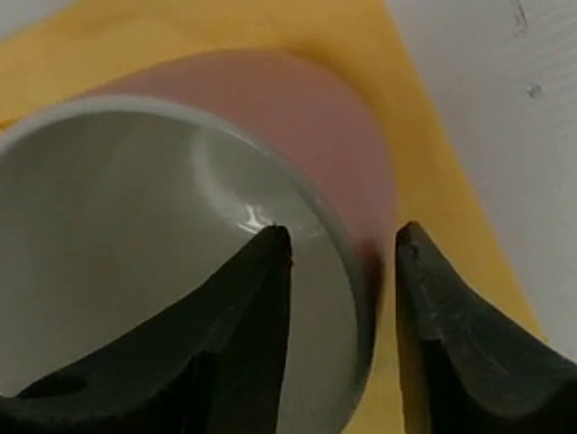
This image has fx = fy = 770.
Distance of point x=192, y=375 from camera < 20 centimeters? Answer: yep
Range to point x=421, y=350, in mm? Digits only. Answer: 87
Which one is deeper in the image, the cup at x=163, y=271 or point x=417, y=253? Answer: cup at x=163, y=271
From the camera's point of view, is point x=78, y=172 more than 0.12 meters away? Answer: yep
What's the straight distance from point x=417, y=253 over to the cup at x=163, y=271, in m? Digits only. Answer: 0.098
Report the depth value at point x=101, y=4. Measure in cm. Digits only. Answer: 23.2
